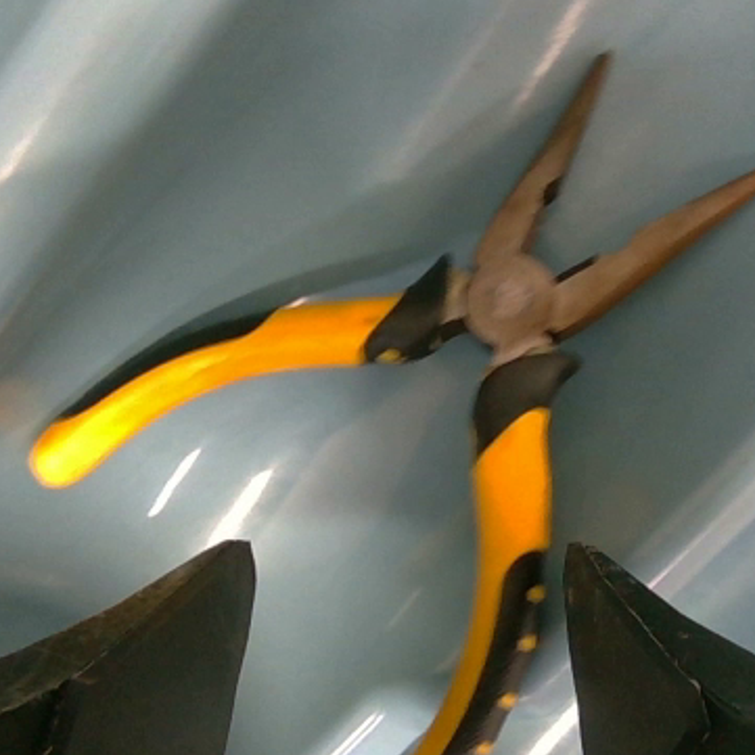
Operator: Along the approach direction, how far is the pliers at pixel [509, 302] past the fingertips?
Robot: The pliers at pixel [509, 302] is 1.8 in ahead.
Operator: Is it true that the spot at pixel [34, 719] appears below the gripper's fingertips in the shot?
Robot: Yes.
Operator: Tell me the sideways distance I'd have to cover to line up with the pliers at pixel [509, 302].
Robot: Roughly 0.8 in to the right for the pliers at pixel [509, 302].
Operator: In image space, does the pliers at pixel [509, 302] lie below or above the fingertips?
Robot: The pliers at pixel [509, 302] appears above the fingertips in the photo.
